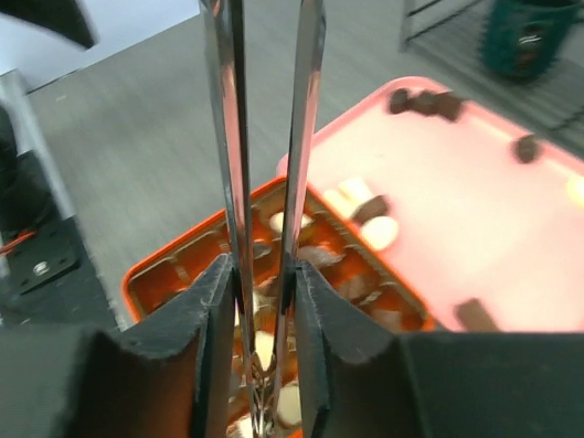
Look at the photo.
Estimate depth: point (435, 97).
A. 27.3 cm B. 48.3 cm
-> B. 48.3 cm
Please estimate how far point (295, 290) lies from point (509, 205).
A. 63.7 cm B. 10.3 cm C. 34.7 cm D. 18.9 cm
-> C. 34.7 cm
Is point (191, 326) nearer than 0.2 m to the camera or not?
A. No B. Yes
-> B. Yes
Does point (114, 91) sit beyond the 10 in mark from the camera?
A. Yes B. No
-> A. Yes
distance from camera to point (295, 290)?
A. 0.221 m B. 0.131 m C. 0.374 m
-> B. 0.131 m
